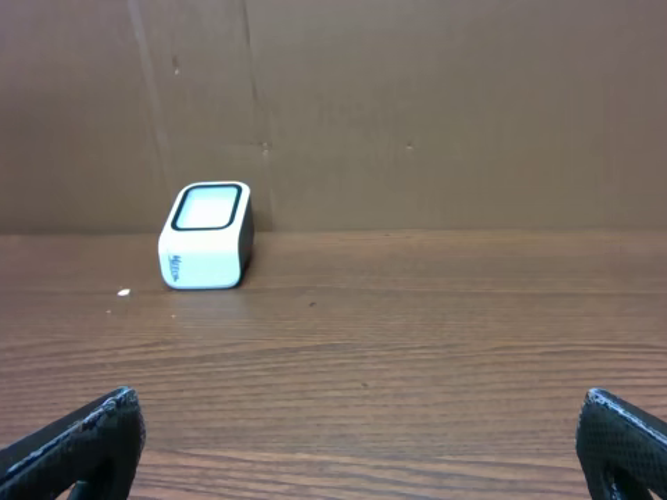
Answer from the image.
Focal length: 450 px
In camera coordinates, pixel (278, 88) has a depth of 57.7cm.
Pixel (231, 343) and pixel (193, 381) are 5.4cm apart.
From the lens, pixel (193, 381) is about 38.4cm away.
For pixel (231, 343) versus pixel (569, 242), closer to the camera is pixel (231, 343).
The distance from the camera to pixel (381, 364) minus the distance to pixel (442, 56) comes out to -14.9cm.
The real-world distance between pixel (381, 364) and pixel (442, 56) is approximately 37.4cm.
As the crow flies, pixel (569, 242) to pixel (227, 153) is 47.0cm.
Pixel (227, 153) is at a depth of 62.7cm.
